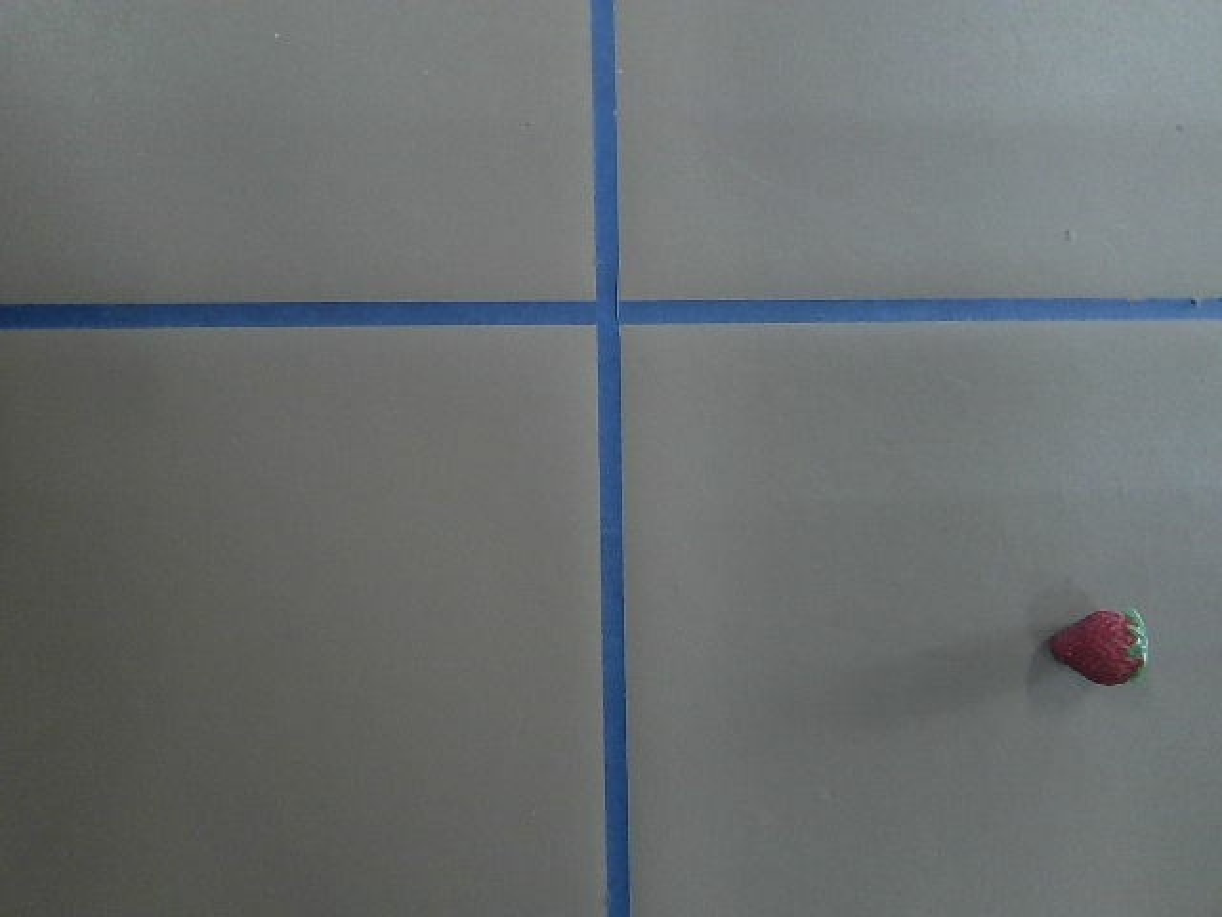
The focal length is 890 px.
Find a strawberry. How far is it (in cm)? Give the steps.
Position in the image: (1104, 644)
Opposite edges: (1097, 612), (1101, 682)
Apparent size = sqrt((1101 - 1097)^2 + (682 - 612)^2) = 70 px
Real size: about 3.0 cm
Distance = focal length * real size / apparent size = 890 * 3.0 / 70 = 38.1 cm
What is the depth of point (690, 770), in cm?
38.7
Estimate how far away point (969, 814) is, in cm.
39.7
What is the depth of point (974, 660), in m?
0.396
